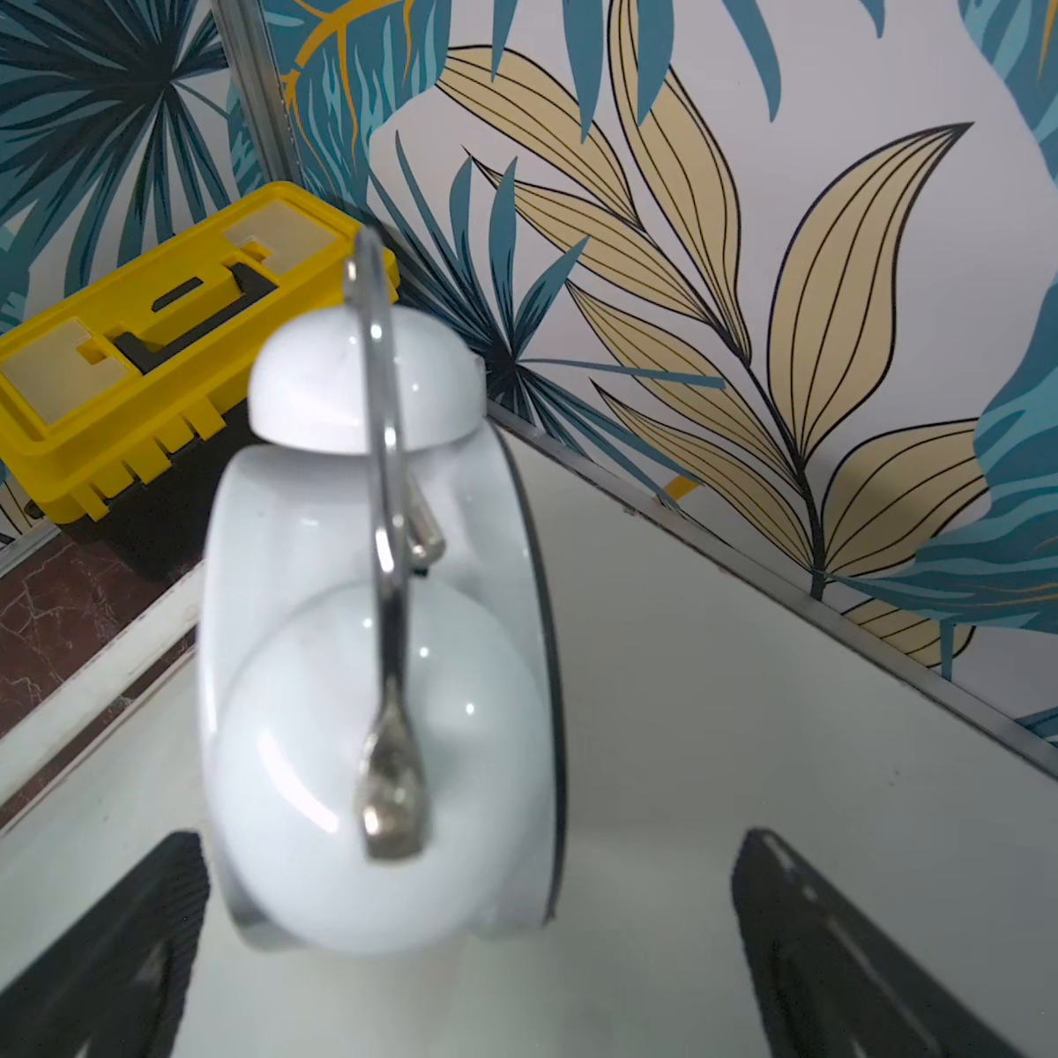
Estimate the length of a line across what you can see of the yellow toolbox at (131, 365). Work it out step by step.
Real span ≈ 30.4 cm
Opposite edges: (46, 514), (222, 210)
Apparent span = √((222 − 46)² + (514 − 210)²) = 351 px
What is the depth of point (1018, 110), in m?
0.280
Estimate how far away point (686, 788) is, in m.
0.144
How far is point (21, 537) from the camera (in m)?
0.655
